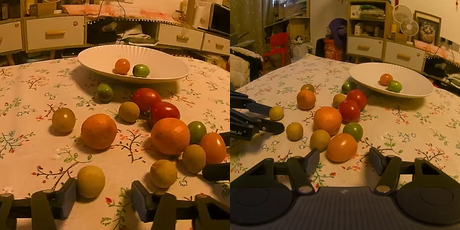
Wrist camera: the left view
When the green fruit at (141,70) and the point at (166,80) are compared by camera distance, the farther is the green fruit at (141,70).
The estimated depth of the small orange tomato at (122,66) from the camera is 14.2 inches.
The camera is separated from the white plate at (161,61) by 15.9 inches.
